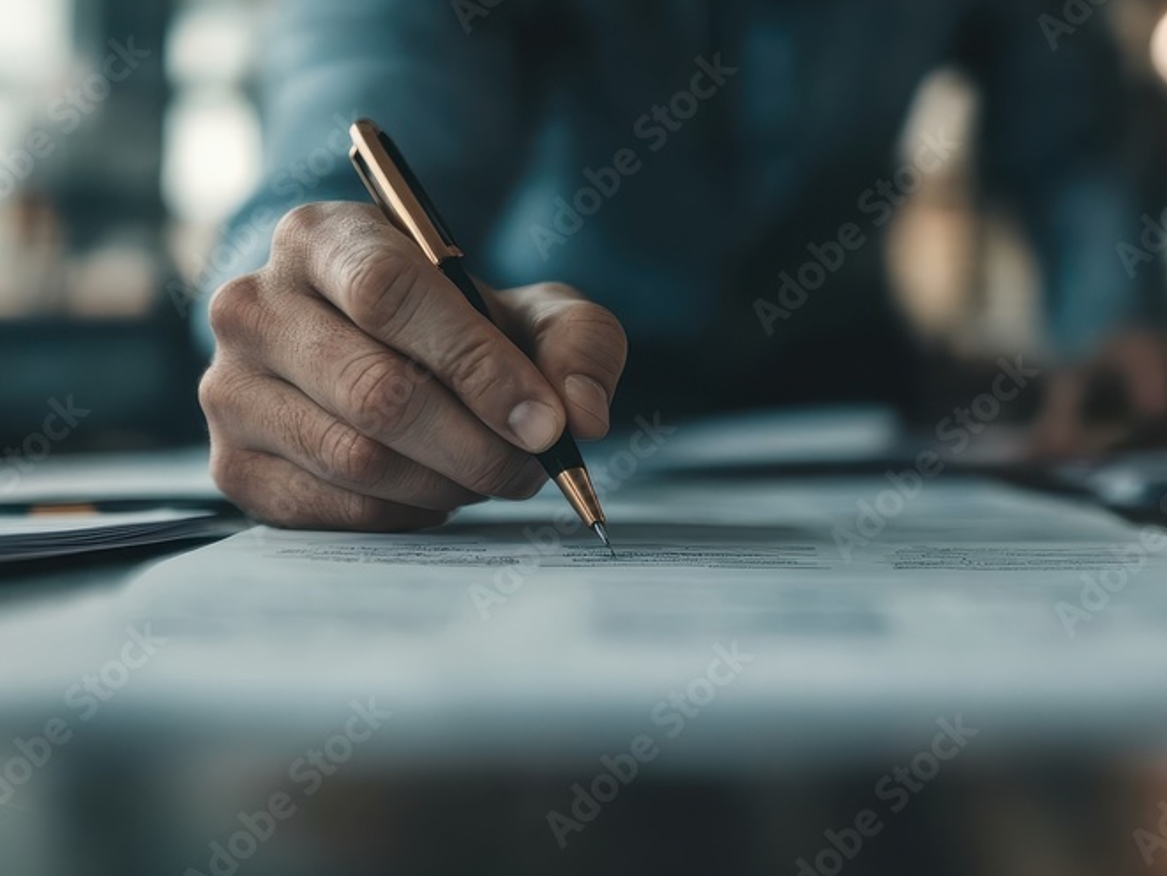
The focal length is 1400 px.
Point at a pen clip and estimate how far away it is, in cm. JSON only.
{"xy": [398, 191], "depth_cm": 36.8}
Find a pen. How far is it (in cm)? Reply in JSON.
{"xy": [451, 264], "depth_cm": 36.2}
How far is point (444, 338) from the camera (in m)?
0.34
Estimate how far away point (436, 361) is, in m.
0.34
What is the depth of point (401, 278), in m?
0.34
